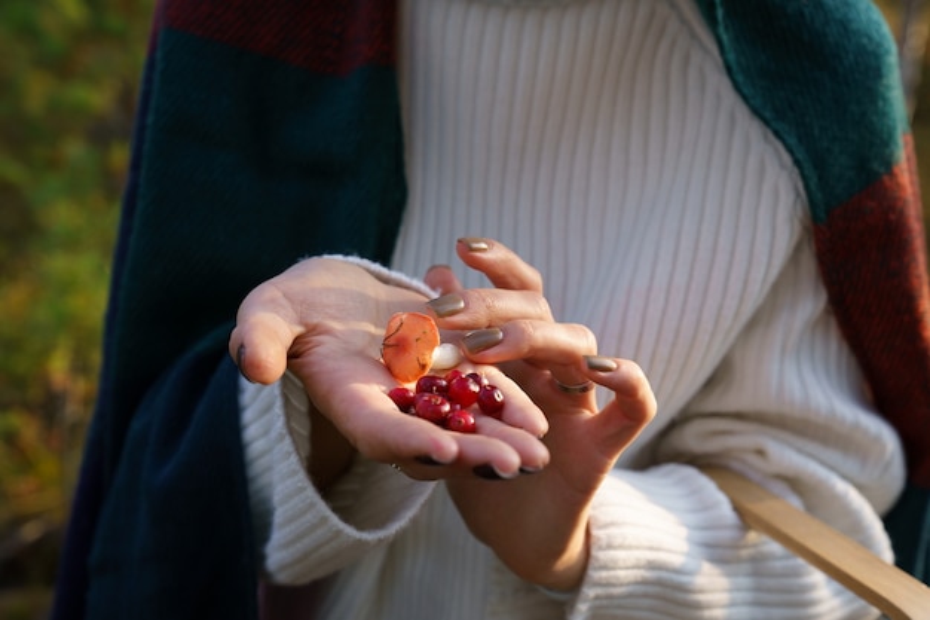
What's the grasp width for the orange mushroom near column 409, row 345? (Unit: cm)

3.5 centimetres

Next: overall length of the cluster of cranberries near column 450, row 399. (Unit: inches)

2.1 inches

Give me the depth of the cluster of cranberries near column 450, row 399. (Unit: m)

0.709 metres

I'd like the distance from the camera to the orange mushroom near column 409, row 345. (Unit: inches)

28.9 inches

